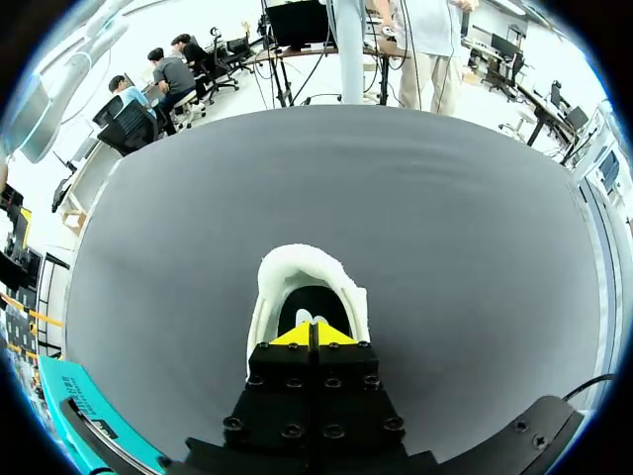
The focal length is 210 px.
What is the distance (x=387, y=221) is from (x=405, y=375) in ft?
0.57

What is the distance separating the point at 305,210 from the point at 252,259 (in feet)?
0.29

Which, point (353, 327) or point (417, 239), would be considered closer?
point (353, 327)

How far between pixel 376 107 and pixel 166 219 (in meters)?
0.44

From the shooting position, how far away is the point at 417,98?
89.2cm

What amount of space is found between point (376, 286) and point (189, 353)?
0.24m

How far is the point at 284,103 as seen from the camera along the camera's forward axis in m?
1.03

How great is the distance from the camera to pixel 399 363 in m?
0.17

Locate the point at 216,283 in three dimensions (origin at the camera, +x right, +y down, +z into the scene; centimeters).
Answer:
(-12.0, 5.0, 23.1)

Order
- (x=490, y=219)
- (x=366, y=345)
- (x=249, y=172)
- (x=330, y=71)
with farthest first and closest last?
(x=330, y=71), (x=249, y=172), (x=490, y=219), (x=366, y=345)

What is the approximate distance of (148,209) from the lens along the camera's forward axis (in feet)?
1.03

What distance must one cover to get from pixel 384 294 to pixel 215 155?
14.38 inches

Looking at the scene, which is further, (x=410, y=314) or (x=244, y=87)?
(x=244, y=87)

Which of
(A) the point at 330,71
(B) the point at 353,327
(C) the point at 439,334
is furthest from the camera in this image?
(A) the point at 330,71

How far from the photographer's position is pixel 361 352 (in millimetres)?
77

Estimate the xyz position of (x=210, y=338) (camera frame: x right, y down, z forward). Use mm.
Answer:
(-122, 112, 203)

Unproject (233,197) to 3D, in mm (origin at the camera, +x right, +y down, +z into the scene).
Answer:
(-118, -66, 284)

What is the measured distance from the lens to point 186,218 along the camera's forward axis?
0.931 ft

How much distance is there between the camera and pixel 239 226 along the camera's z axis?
0.856ft

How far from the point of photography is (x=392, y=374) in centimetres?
16.5

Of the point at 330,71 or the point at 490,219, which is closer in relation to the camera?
the point at 490,219

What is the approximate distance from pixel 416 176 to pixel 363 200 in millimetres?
92

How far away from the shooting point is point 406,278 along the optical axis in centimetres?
20.5
